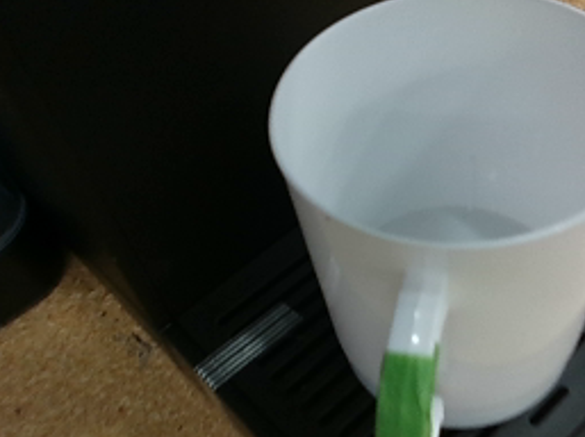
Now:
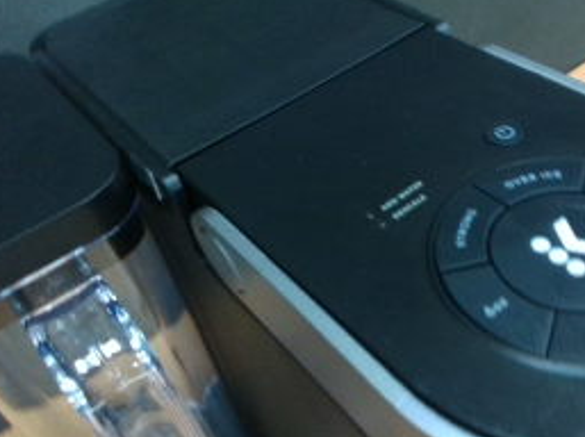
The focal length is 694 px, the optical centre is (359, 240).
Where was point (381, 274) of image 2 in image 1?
out of view
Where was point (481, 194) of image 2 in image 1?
out of view
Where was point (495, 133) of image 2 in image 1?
out of view
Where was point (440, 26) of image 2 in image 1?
out of view
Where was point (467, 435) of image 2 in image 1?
out of view
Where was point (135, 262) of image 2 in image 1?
out of view
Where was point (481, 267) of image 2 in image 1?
out of view
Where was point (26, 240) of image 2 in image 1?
out of view
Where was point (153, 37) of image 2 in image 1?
out of view
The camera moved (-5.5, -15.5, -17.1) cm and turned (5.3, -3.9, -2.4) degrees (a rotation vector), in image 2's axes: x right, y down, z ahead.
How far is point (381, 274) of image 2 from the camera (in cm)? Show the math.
Match in image 1: out of view, so can't triangulate
Depth ≈ 17.4 cm
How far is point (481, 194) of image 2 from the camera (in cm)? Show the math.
Match in image 1: out of view, so can't triangulate
Depth ≈ 18.7 cm
